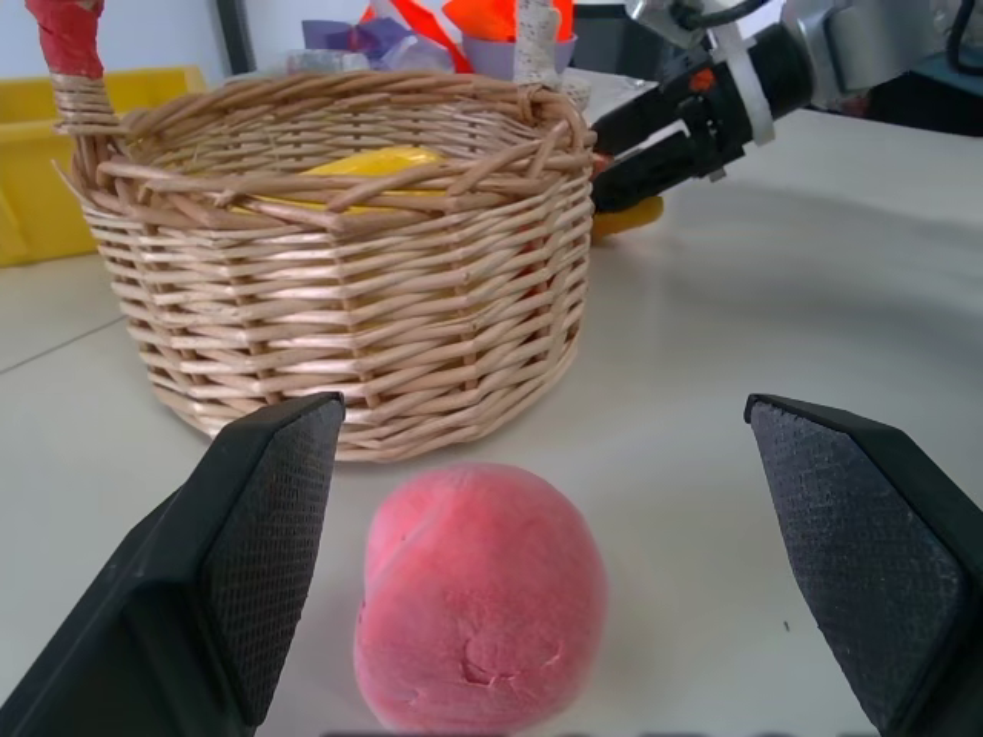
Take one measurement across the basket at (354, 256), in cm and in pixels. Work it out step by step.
Actual span ≈ 17.8 cm
Endpoints: (81, 205), (582, 300)
Span in pixels = √((582 - 81)² + (300 - 205)²) = 510 px
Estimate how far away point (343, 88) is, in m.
0.309
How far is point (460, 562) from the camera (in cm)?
12.7
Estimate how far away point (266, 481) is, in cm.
7.2
